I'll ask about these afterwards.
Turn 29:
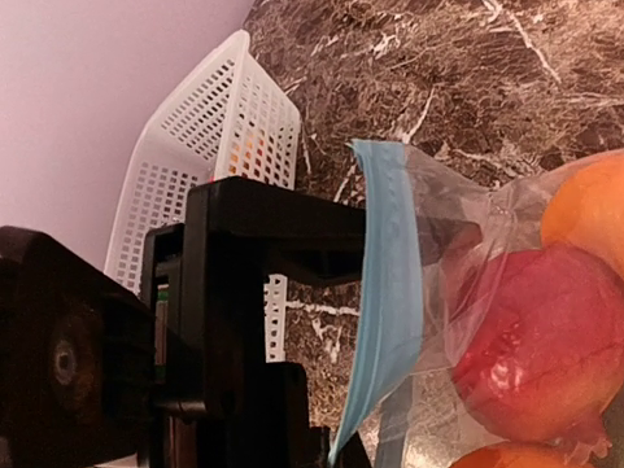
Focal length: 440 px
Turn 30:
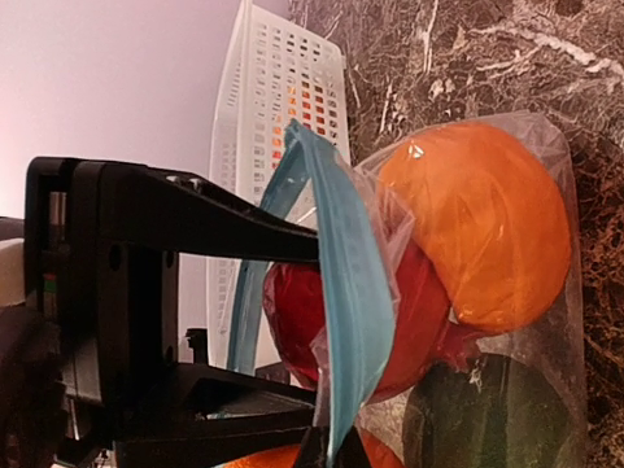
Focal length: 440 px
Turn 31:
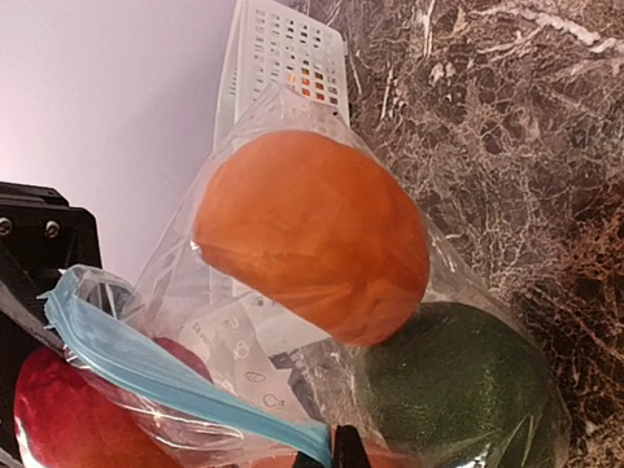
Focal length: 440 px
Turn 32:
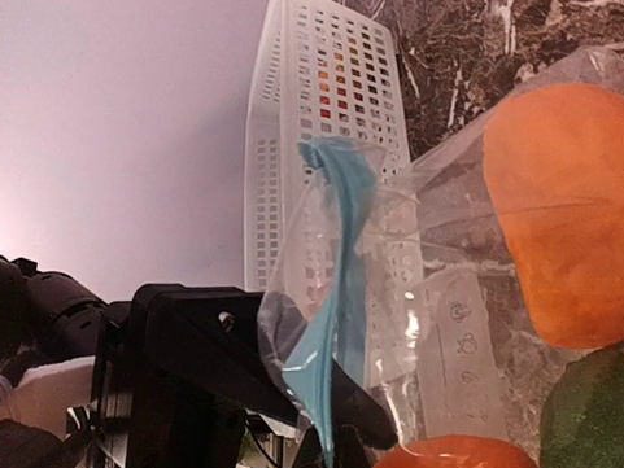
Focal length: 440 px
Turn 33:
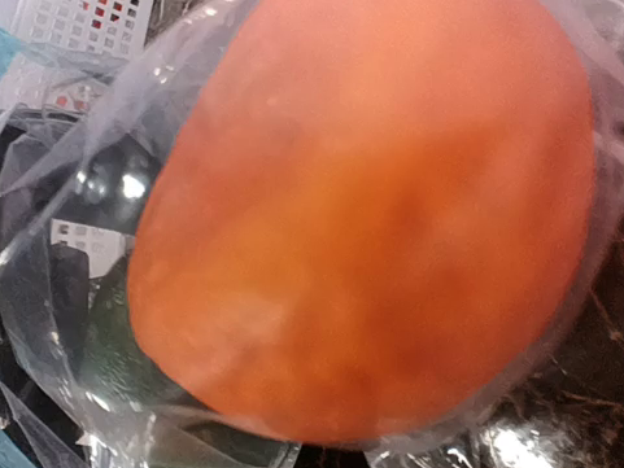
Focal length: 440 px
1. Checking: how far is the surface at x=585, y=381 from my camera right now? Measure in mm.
71
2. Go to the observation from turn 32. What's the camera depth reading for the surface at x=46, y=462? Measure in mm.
100
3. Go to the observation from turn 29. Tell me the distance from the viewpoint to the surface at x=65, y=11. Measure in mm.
581
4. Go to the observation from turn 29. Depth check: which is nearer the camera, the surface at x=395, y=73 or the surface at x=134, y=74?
surface at x=395, y=73
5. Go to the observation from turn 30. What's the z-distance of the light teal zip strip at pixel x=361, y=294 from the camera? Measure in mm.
86
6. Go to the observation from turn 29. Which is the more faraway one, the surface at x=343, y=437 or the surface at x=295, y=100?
surface at x=295, y=100
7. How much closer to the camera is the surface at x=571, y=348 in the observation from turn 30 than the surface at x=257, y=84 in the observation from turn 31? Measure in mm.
181
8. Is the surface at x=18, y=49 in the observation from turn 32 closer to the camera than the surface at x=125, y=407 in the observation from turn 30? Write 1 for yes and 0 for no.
0
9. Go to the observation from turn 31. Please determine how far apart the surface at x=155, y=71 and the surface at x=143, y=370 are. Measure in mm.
710
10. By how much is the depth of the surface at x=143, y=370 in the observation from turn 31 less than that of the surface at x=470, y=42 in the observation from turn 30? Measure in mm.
131
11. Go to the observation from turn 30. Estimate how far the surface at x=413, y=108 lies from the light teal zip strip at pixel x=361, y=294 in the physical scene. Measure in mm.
226
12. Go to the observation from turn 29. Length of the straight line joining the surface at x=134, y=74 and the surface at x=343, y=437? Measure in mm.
738
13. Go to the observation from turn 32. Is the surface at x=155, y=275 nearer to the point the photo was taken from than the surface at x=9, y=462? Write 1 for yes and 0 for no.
0
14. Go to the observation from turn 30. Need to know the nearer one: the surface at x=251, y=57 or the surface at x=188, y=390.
surface at x=188, y=390
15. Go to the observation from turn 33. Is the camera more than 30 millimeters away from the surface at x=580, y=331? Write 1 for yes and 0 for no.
1
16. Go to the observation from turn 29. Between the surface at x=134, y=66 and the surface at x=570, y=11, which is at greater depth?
surface at x=134, y=66
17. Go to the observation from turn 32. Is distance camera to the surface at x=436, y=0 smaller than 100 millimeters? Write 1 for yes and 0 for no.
0
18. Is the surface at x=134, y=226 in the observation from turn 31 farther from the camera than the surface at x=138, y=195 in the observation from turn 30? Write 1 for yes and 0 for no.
1
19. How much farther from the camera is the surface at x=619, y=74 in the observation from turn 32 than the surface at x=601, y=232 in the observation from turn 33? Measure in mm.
63
